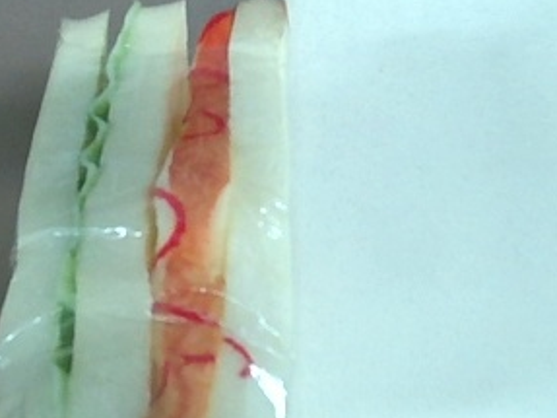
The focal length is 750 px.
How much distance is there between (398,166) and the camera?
303mm

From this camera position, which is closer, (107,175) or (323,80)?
(107,175)

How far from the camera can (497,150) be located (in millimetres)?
304

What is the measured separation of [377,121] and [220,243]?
18.5 cm

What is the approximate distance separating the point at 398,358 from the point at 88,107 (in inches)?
8.54

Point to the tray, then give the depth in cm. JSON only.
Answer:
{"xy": [546, 238], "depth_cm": 31.4}

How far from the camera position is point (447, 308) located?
1.046ft

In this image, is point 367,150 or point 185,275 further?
point 367,150

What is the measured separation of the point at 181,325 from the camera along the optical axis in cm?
11.5

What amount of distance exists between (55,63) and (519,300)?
232mm

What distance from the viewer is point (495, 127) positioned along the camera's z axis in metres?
0.30

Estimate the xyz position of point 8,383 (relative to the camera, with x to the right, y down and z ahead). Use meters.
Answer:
(-0.040, 0.026, 0.110)

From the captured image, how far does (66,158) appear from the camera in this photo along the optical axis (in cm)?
13.4

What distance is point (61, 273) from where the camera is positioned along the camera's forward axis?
0.12 meters

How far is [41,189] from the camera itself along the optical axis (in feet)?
0.42

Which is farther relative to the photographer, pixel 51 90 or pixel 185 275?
pixel 51 90

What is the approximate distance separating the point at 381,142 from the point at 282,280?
18.2cm

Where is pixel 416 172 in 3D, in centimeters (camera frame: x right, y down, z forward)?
(5.4, -1.5, 30.4)
